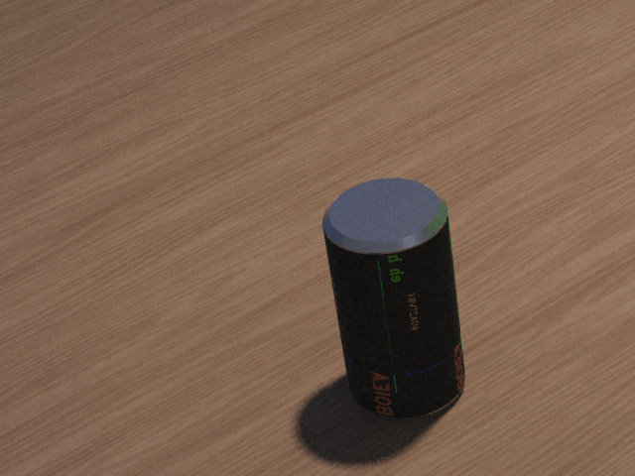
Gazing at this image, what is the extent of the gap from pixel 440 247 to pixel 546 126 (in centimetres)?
30.7

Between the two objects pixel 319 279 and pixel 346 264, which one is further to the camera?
pixel 319 279

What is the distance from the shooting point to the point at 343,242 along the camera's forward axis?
0.809m

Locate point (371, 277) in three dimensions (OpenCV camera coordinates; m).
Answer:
(0.028, 0.020, 0.811)

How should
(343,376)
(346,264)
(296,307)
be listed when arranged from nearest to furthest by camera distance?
(346,264)
(343,376)
(296,307)

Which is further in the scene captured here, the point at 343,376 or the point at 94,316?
the point at 94,316

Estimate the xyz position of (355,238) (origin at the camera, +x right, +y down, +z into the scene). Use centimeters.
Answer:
(2.0, 0.0, 80.7)

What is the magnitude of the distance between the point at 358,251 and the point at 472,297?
167mm

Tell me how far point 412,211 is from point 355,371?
101 mm

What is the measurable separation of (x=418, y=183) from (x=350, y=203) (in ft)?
0.125

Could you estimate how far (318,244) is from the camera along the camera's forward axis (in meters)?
1.017

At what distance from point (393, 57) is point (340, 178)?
16.6 cm

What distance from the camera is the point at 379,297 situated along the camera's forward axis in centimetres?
81.8

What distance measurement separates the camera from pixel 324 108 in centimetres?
115.5

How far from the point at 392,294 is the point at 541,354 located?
129 mm

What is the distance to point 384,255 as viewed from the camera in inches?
31.54

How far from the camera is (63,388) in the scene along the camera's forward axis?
3.064 ft

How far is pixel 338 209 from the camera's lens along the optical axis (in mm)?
830

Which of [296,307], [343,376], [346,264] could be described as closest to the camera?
[346,264]

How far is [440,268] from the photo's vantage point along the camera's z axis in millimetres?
821

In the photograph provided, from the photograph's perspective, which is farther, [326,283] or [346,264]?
[326,283]

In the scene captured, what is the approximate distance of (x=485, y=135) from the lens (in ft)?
3.597

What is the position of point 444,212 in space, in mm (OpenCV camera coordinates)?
(66, -13, 820)
